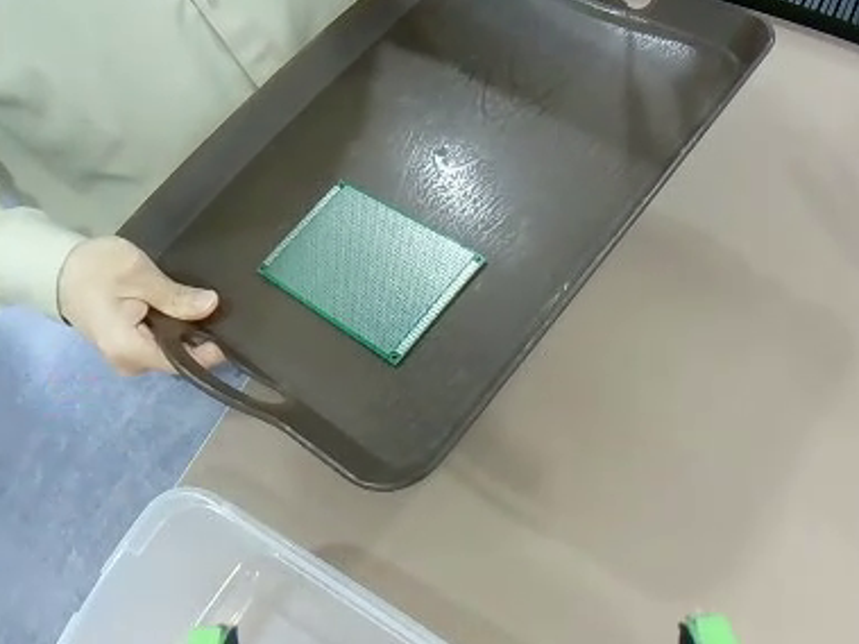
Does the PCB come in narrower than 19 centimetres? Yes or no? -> Yes.
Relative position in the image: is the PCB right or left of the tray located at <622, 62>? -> left
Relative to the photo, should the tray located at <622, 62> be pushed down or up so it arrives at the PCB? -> down
